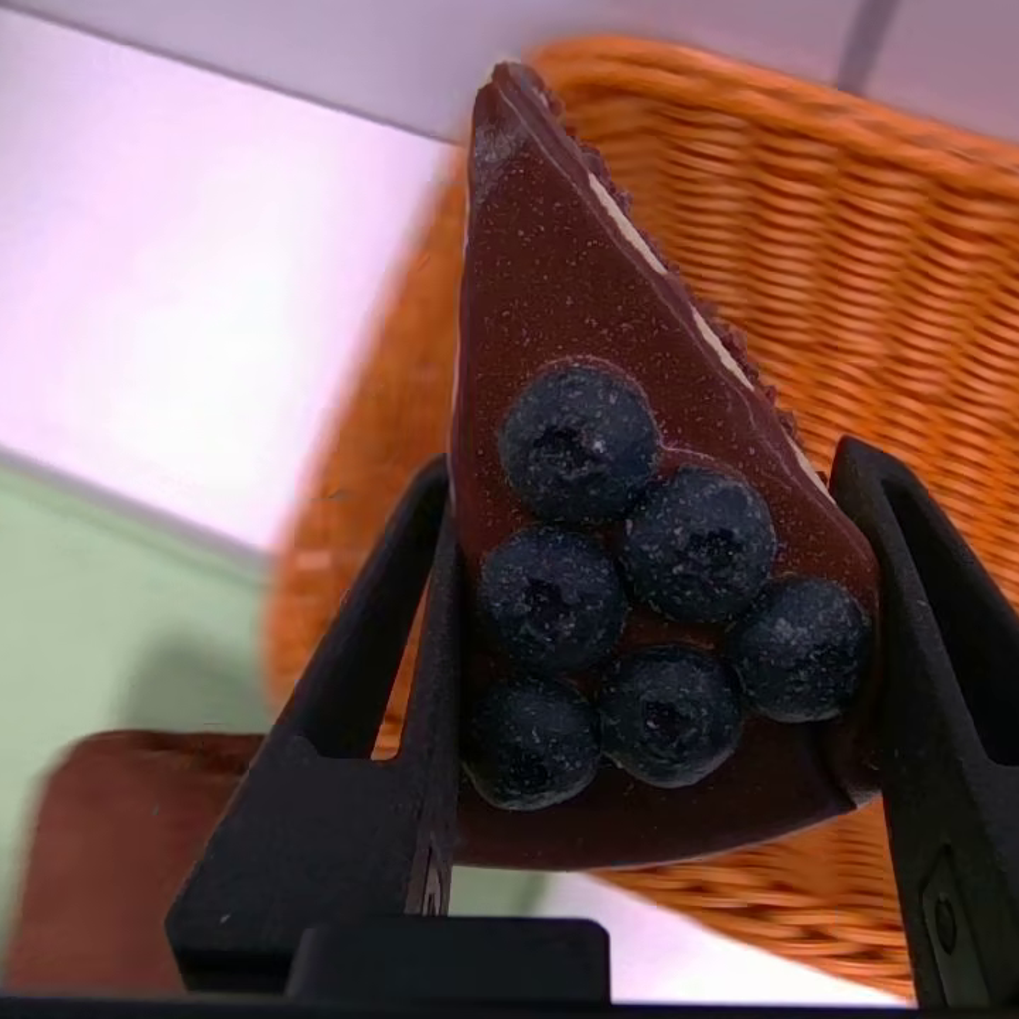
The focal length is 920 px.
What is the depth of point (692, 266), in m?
0.290
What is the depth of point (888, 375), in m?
0.296
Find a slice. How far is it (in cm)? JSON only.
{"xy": [626, 455], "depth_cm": 10.4}
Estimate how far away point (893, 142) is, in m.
0.234
